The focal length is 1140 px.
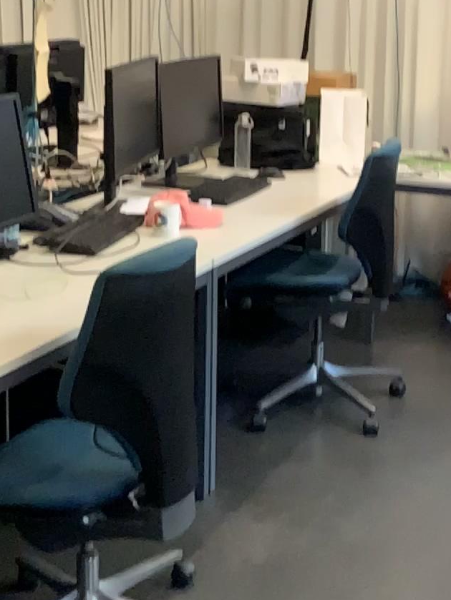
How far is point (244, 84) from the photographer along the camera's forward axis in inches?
192

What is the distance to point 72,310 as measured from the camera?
2777 millimetres

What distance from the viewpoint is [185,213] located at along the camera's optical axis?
12.3 ft

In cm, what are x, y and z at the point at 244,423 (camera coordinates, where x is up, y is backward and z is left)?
(-42, -396, -7)

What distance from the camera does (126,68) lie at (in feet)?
12.1

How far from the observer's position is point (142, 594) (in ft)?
9.44

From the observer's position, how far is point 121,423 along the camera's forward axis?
2.46 meters

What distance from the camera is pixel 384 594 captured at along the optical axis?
2.94 meters

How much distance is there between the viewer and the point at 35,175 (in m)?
3.56

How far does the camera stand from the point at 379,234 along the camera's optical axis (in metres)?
4.34
